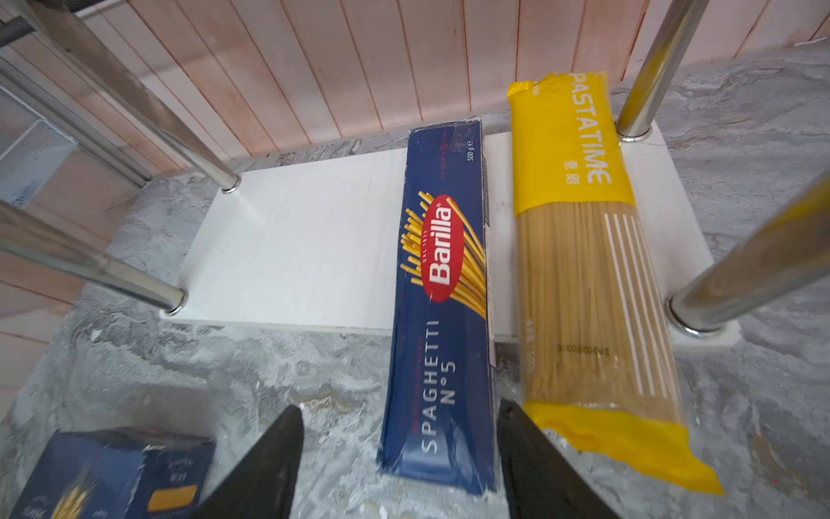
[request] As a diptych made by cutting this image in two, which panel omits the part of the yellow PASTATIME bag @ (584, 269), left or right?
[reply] Left
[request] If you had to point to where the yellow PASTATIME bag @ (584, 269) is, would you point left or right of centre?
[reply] Right
